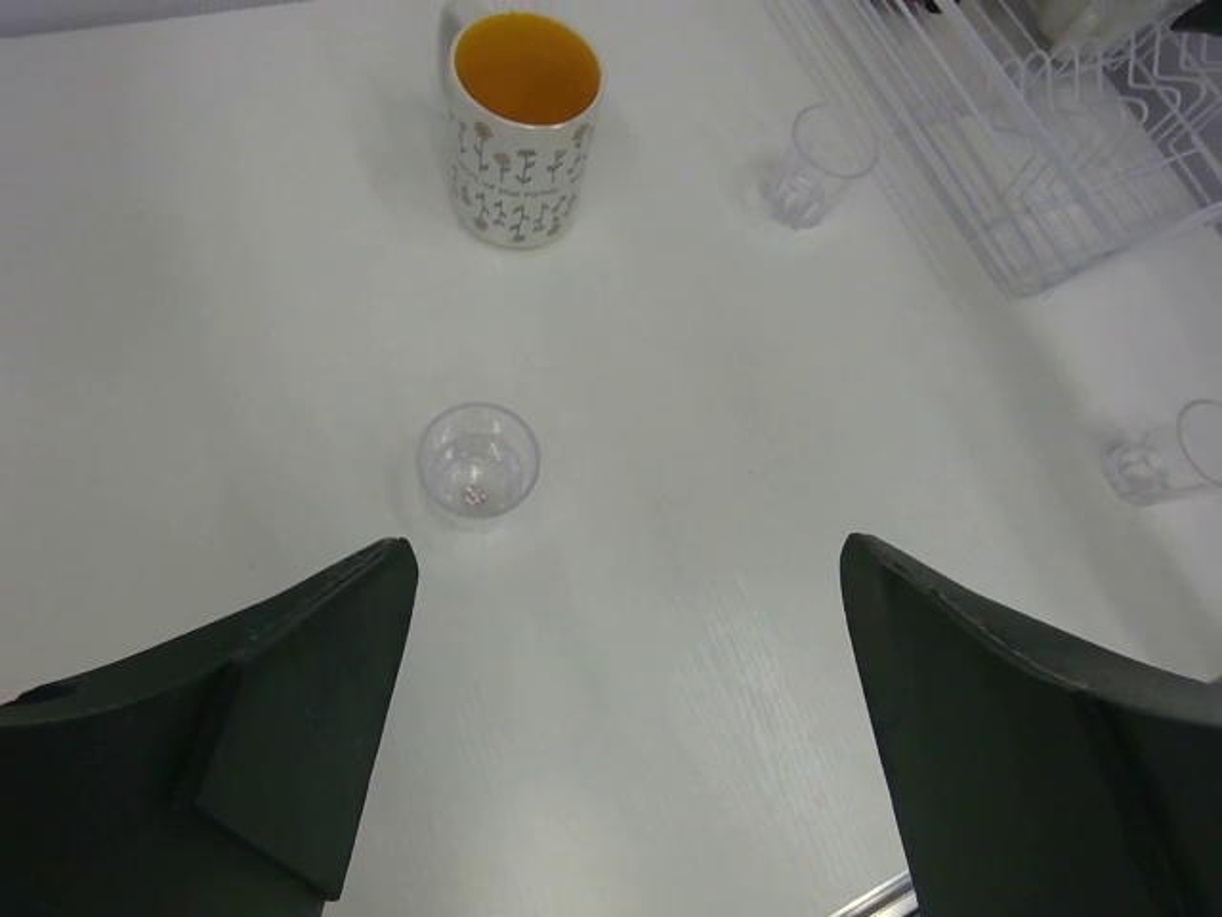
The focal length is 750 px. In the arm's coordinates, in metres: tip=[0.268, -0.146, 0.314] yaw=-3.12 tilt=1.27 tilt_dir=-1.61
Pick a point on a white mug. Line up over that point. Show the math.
White mug: at (516, 176)
Spot straight below the gripper: (528, 691)
Error right in the image ≈ -0.028 m
Error up in the image ≈ 0.283 m
Image right, in the arm's axes = (cos(yaw), sin(yaw)) = (cos(-3.12), sin(-3.12)) = (-1.000, -0.022)
Image up, in the arm's axes = (-sin(yaw), cos(yaw)) = (0.022, -1.000)
Move = error right × image right + error up × image up = -0.028 × (-1.000, -0.022) + 0.283 × (0.022, -1.000) = (0.034, -0.282) m
New position = tip + move = (0.268, -0.146) + (0.034, -0.282) = (0.302, -0.428) m
Length of the move = √(0.034² + (-0.282)²) = 0.284 m
Lined up before moving (within 0.02 m)? 0.284 ≥ 0.02, so no
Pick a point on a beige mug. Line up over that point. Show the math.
Beige mug: at (520, 75)
Spot straight below the gripper: (528, 691)
Error right in the image ≈ -0.031 m
Error up in the image ≈ 0.355 m
Image right, in the arm's axes = (cos(yaw), sin(yaw)) = (cos(-3.12), sin(-3.12)) = (-1.000, -0.022)
Image up, in the arm's axes = (-sin(yaw), cos(yaw)) = (0.022, -1.000)
Move = error right × image right + error up × image up = -0.031 × (-1.000, -0.022) + 0.355 × (0.022, -1.000) = (0.039, -0.354) m
New position = tip + move = (0.268, -0.146) + (0.039, -0.354) = (0.307, -0.500) m
Length of the move = √(0.039² + (-0.354)²) = 0.356 m
Lined up before moving (within 0.02 m)? 0.356 ≥ 0.02, so no
